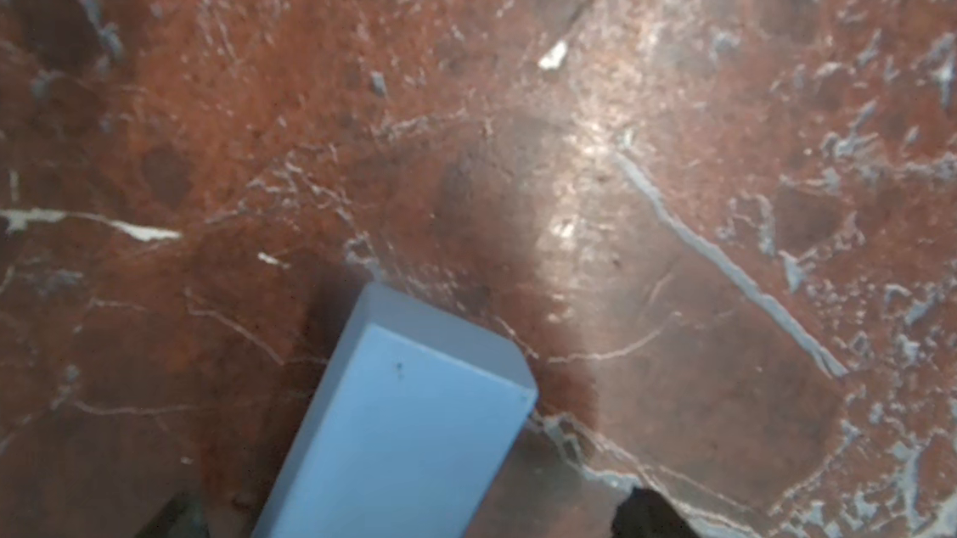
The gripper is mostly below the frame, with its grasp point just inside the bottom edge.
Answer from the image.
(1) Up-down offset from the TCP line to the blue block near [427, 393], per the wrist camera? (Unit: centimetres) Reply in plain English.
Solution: In the tool frame, the up-or-down offset from the tool line to the blue block near [427, 393] is 2.6 cm up.
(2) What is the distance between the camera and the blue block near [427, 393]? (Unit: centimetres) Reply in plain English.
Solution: The blue block near [427, 393] lies at roughly 8.4 cm from the camera.
